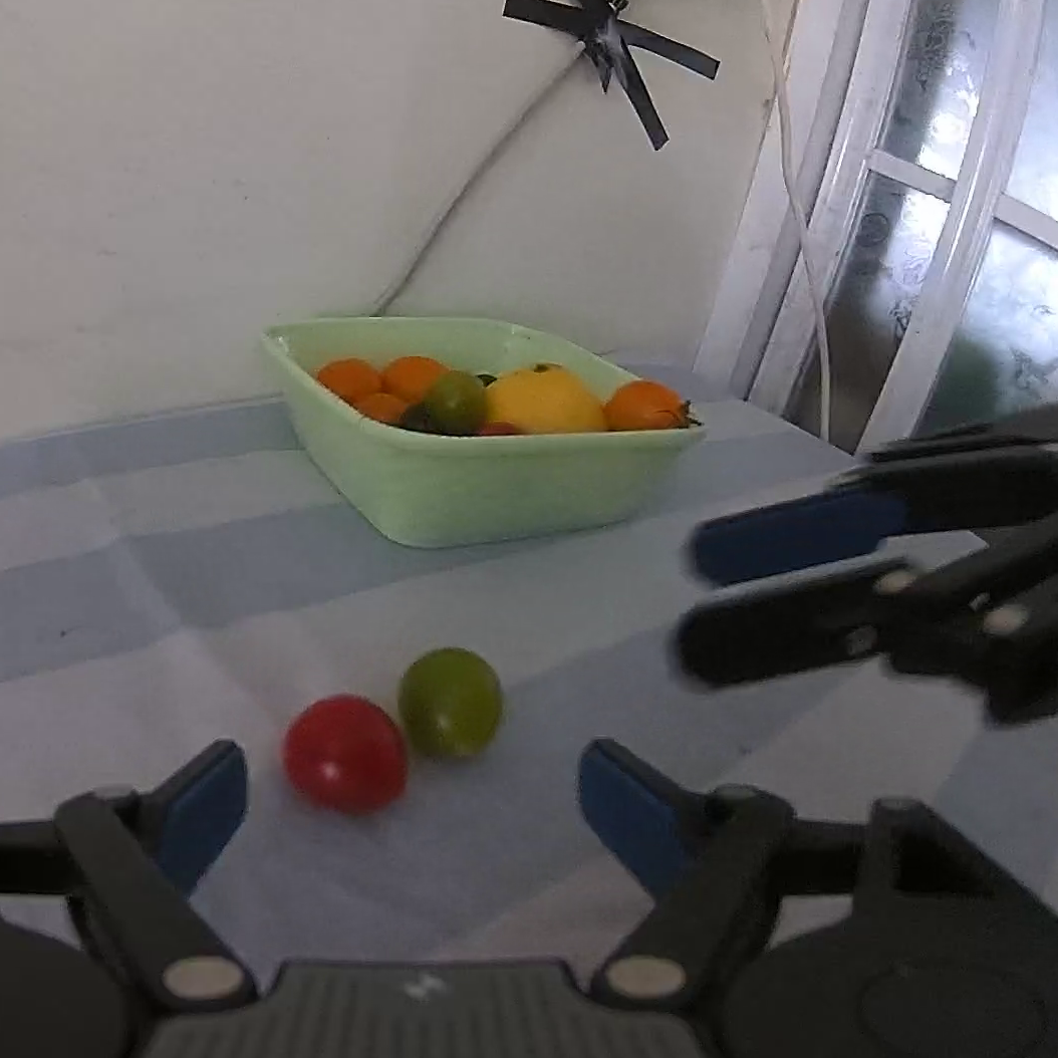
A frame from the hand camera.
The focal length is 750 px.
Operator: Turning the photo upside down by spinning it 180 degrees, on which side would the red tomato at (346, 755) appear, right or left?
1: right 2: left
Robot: 1
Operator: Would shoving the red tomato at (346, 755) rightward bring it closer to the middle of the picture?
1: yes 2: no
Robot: 1
